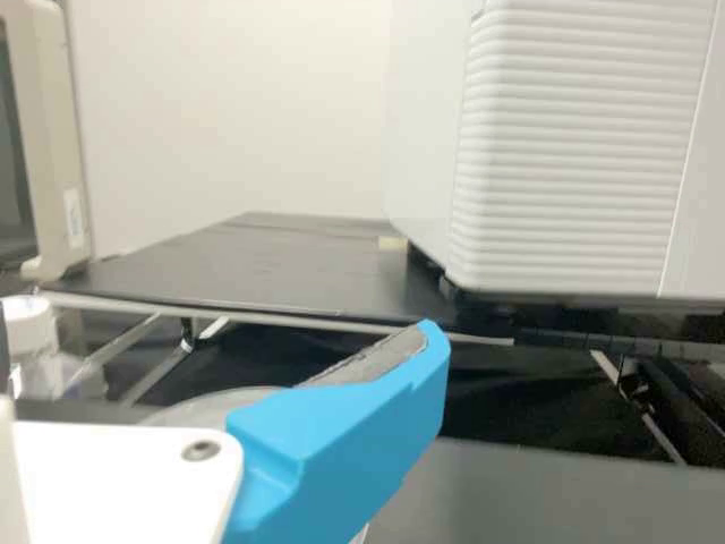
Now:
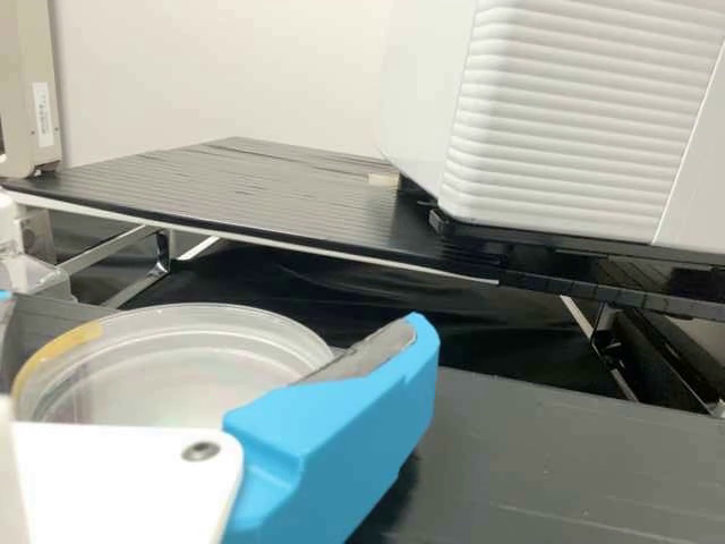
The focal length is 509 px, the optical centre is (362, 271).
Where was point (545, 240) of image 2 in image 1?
[554, 299]
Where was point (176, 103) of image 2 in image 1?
[192, 185]
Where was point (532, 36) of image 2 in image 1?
[516, 118]
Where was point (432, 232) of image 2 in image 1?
[443, 298]
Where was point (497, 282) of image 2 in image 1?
[513, 341]
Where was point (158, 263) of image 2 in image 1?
[182, 341]
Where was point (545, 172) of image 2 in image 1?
[544, 238]
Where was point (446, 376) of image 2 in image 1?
[467, 451]
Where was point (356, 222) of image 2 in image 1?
[370, 292]
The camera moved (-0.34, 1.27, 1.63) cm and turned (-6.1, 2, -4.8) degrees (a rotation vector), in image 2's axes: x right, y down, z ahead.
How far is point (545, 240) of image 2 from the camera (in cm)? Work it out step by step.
In image 1: (554, 299)
Lens distortion: small
With the camera's turn undone = (554, 299) rotated by (6.1, -2, 4.8) degrees = (533, 260)
Disparity in y = 260 − 240 = 20 px
Pixels from centre = 260 − 271 = -11 px
Depth = (focal length × move down − pixels from centre × move ahead) ÷ disparity = (509 × 1.27 − (-11) × 1.63) ÷ 20 = (646.43 − (-17.93)) ÷ 20 = 664.36 ÷ 20 = 33.2 cm
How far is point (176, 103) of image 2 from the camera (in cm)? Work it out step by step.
In image 1: (192, 185)
Lens distortion: small
With the camera's turn undone = (192, 185) rotated by (6.1, -2, 4.8) degrees = (178, 111)
Disparity in y = 111 − 103 = 8 px, too small to triangulate
Estimated depth ≈ 110.6 cm
